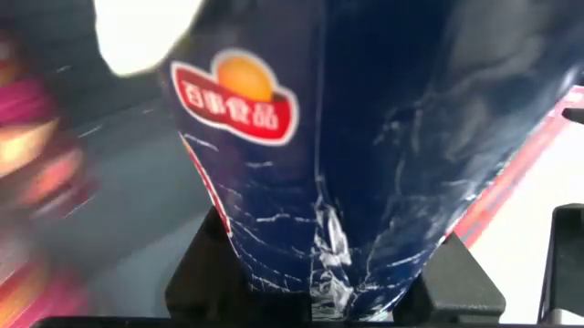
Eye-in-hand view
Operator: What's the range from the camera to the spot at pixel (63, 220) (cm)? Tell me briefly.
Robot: In camera coordinates, the spot at pixel (63, 220) has a depth of 28.6 cm.
